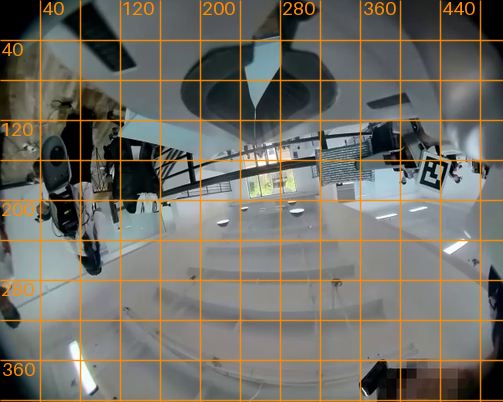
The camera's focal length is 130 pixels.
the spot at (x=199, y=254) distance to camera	16.5 feet
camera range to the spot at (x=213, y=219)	20.9 feet
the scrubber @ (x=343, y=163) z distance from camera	0.8 feet
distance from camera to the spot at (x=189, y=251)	15.1 feet
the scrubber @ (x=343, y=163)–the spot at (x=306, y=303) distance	10.4 feet
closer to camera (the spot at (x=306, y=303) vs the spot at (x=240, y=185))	the spot at (x=306, y=303)
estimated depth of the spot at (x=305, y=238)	15.7 feet
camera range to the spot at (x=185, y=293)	9.5 feet
